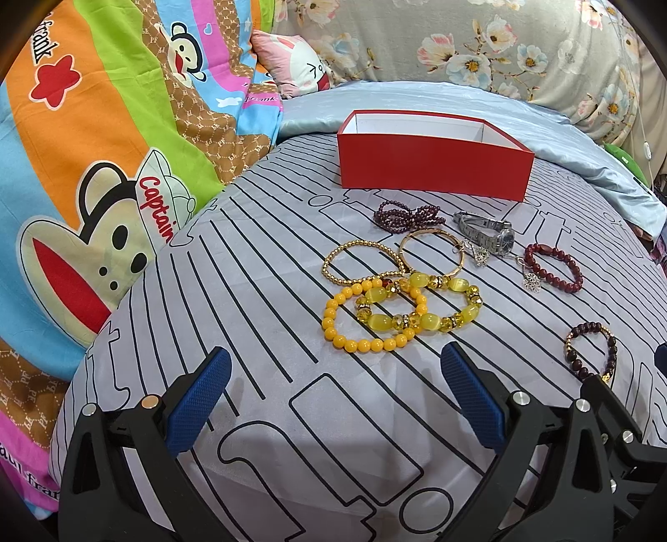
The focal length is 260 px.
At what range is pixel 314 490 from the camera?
0.09m

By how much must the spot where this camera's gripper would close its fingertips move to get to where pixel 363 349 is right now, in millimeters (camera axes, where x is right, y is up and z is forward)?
(17, -10, 10)

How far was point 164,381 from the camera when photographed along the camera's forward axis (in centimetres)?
13.1

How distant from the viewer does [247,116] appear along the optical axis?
466 mm

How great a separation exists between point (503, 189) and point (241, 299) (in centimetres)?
29.3

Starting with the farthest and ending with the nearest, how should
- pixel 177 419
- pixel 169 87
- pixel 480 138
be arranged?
pixel 480 138
pixel 169 87
pixel 177 419

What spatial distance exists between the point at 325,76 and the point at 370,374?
1.21 m

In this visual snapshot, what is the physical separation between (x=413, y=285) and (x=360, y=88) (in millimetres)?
1032

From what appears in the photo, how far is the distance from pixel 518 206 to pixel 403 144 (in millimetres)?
154

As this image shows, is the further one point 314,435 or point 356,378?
point 356,378

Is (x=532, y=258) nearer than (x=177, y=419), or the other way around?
(x=177, y=419)

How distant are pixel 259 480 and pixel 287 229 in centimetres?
20.1

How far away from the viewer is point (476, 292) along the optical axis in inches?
6.19

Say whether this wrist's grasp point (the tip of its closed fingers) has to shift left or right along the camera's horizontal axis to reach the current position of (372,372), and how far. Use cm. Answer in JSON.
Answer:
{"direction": "right", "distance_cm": 2.1}

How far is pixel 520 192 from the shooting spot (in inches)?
9.24

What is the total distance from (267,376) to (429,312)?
0.353 ft

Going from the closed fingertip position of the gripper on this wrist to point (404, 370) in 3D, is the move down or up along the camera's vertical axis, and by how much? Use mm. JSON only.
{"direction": "down", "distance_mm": 20}

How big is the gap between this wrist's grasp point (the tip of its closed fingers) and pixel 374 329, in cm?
3.3

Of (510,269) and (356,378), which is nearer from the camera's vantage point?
(356,378)

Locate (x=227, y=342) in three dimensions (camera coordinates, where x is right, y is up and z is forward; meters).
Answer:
(-0.069, -0.047, 0.154)

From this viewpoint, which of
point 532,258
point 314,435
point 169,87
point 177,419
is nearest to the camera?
point 177,419

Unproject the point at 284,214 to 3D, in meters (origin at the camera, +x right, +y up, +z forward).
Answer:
(-0.050, 0.058, 0.254)

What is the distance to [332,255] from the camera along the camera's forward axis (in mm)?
201

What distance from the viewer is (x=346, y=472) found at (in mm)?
94

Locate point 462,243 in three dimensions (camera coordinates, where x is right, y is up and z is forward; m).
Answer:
(0.110, 0.023, 0.198)

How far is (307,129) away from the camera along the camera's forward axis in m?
0.46

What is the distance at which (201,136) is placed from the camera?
1.196ft
